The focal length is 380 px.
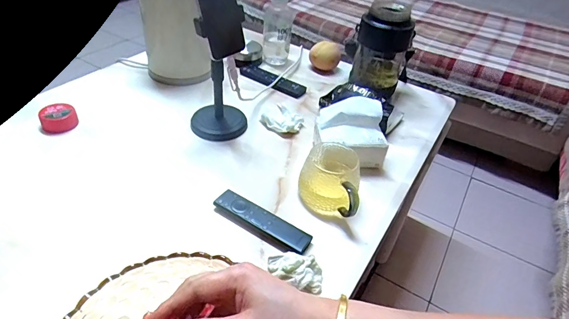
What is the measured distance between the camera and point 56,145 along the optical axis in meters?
0.679

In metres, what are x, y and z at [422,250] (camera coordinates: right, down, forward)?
(0.422, 0.279, 1.152)

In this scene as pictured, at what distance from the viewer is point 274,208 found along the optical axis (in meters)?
0.614

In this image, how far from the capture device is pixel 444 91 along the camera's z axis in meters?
1.341

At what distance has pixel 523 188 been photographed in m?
1.427

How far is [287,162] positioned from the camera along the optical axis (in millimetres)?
691

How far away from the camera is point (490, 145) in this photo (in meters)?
1.420

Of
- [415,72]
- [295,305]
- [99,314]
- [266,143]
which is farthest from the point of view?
[415,72]

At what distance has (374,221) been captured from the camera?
1.992 feet

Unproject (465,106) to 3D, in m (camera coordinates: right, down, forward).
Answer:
(0.639, -0.186, 1.333)

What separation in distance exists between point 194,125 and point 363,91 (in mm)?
343

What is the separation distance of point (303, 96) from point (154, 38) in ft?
1.149

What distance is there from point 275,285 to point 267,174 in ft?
1.094

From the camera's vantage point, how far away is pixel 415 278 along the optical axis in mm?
1088

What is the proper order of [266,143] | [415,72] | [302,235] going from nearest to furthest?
1. [302,235]
2. [266,143]
3. [415,72]

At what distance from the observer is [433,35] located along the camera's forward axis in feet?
4.741

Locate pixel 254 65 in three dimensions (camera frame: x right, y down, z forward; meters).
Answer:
(-0.076, -0.235, 0.947)

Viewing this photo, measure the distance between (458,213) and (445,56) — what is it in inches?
21.48

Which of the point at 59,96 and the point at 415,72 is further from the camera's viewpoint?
the point at 415,72

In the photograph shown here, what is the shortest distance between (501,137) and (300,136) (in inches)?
38.50

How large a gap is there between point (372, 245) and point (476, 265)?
748 millimetres

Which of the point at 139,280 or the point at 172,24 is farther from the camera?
the point at 172,24

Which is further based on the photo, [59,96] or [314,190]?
[59,96]
